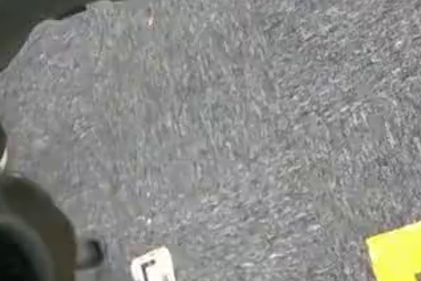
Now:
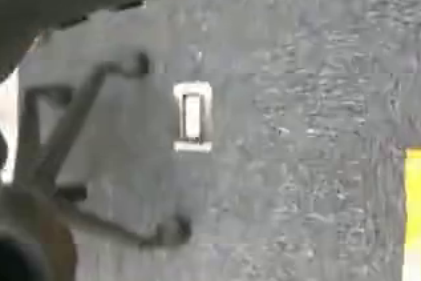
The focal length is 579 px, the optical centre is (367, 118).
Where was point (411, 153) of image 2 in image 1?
[371, 241]
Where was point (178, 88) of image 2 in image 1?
[135, 262]
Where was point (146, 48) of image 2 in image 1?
[96, 234]
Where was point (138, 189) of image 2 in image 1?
out of view
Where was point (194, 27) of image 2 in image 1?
[137, 197]
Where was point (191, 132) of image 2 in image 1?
out of view
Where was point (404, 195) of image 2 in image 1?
out of view
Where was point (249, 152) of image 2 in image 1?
out of view
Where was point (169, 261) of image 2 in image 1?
out of view
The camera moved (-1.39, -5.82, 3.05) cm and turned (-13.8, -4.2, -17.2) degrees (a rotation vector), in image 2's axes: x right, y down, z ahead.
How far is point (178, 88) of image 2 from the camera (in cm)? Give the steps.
Match in image 1: (135, 262)
Lens distortion: small
Without the rotation = (135, 262) rotated by (13.8, 4.2, 17.2) degrees = (176, 55)
Shift in y = 55 - 88 = -33 px
Pixels from centre = 55 - 118 = -63 px
Depth = (focal length * move down - pixels from centre * move ahead) / shift = (579 * (-5.82) - (-63) * 3.05) / (-33) = (-3369.78 - (-192.15)) / (-33) = -3177.63 / (-33) = 96.3 cm
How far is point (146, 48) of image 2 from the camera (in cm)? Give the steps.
Match in image 1: (96, 234)
Lens distortion: small
Without the rotation = (96, 234) rotated by (13.8, 4.2, 17.2) degrees = (146, 18)
Shift in y = 18 - 48 = -30 px
Pixels from centre = 18 - 118 = -100 px
Depth = (focal length * move down - pixels from centre * move ahead) / shift = (579 * (-5.82) - (-100) * 3.05) / (-30) = (-3369.78 - (-305)) / (-30) = -3064.78 / (-30) = 102.2 cm
